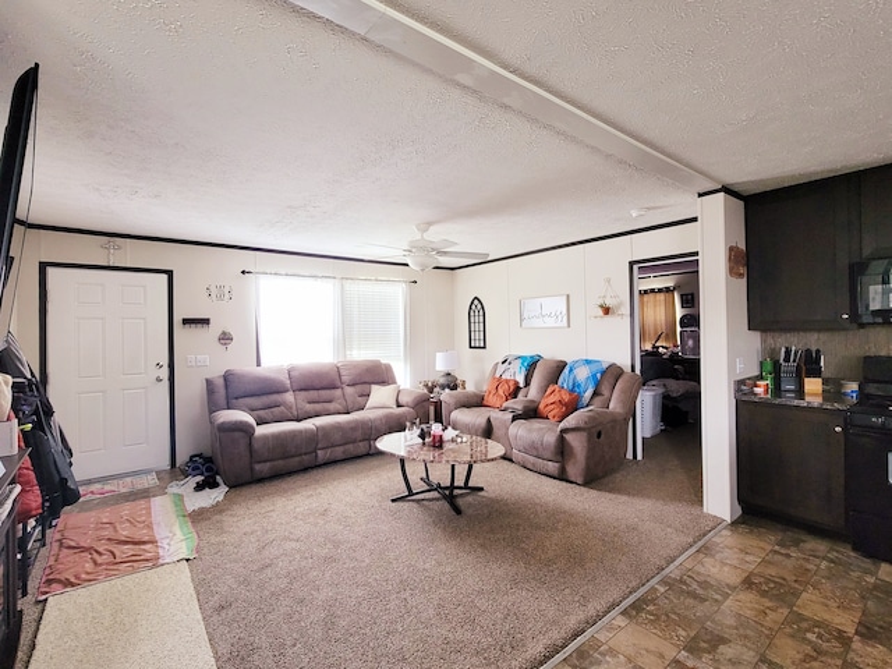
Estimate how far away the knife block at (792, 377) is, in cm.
315.8
